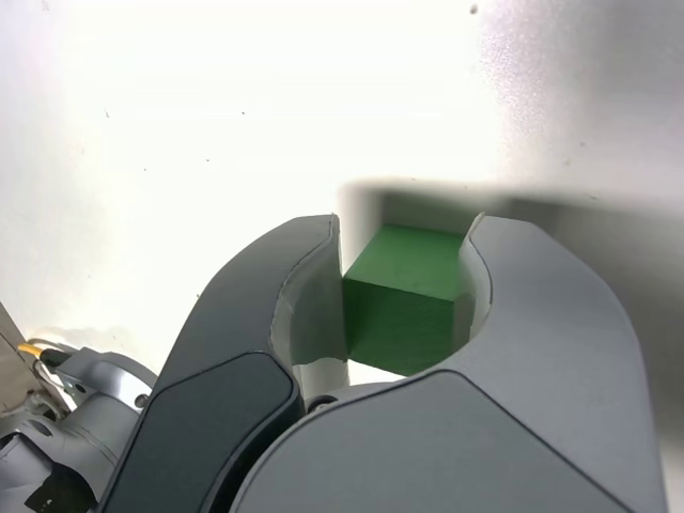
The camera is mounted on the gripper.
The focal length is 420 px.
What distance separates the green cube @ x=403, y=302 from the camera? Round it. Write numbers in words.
twelve centimetres
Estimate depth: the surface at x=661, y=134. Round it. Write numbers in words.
twelve centimetres
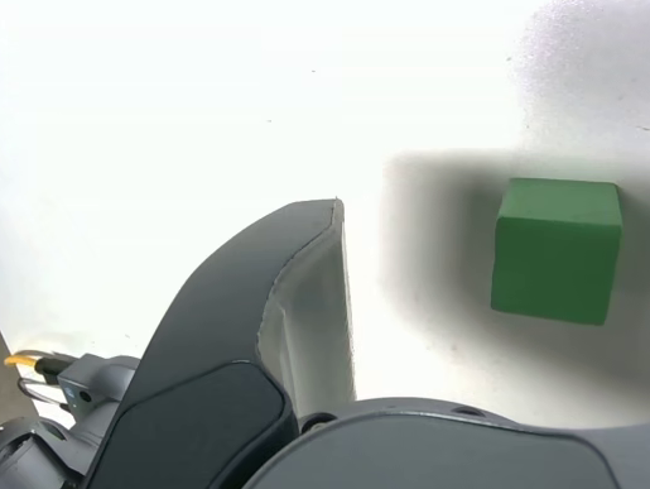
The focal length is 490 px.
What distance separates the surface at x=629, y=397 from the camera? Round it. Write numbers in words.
twenty-two centimetres
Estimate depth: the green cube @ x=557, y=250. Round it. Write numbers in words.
seventeen centimetres
